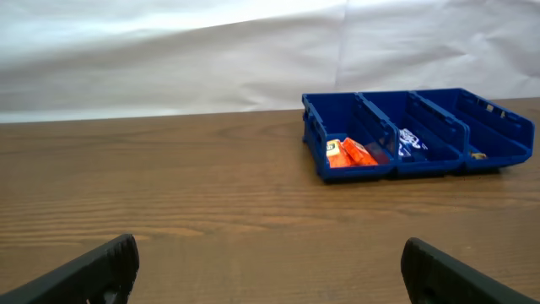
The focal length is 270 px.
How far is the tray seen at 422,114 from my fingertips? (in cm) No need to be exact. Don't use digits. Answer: Forty-four centimetres.
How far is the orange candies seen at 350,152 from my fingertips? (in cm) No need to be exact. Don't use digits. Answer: Thirty-two centimetres.
